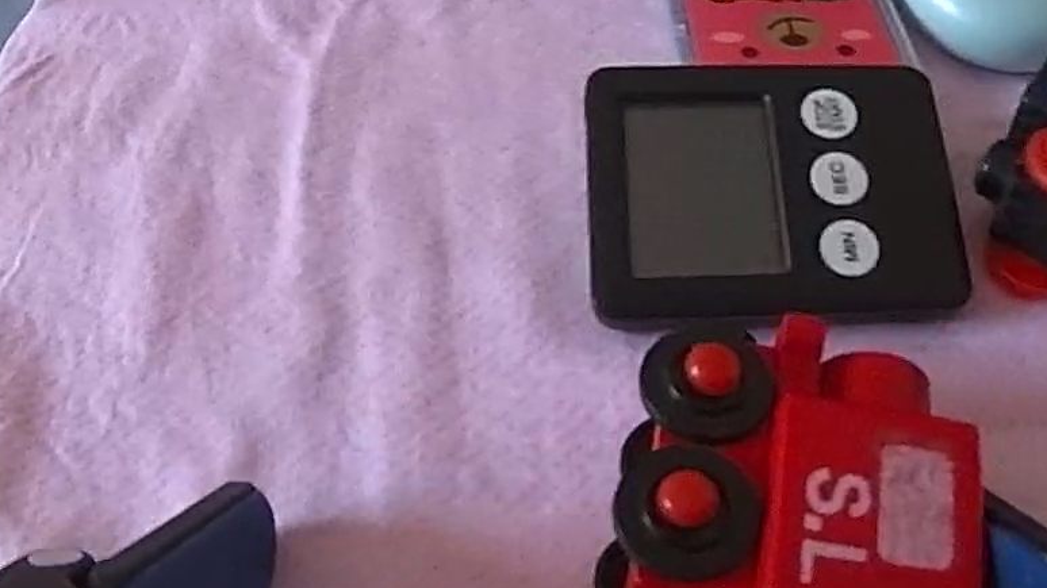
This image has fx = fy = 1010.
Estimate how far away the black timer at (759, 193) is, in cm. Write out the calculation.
True span ≈ 6.8 cm
Endpoints: (590, 199), (953, 187)
Span in pixels = sqrt((953 - 590)^2 + (199 - 187)^2) = 363 px
Depth = focal length * true span / span in pixels = 1010 * 6.8 / 363 = 18.9 cm
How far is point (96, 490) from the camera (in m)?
0.152
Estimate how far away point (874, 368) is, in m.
0.141
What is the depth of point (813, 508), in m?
0.121
